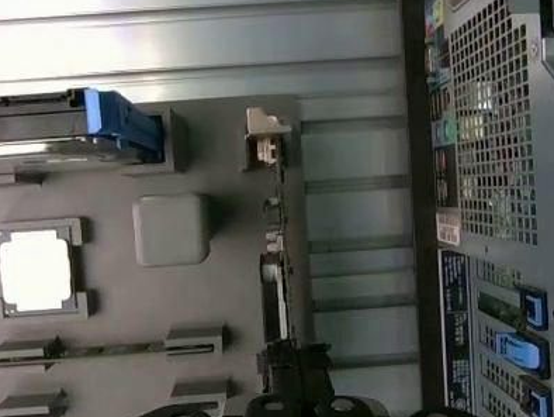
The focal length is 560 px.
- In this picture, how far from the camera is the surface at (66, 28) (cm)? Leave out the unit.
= 36.1
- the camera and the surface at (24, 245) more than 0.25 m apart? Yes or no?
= yes
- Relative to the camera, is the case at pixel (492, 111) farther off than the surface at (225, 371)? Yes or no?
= no
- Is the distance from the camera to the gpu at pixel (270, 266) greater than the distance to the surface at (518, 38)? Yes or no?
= yes
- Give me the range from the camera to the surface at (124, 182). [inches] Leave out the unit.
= 14.2
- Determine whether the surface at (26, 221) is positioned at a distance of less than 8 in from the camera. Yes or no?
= no
